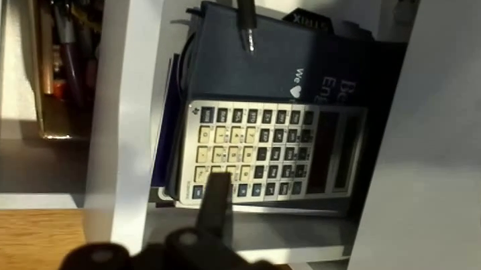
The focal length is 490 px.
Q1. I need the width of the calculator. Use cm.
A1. 7.0 cm

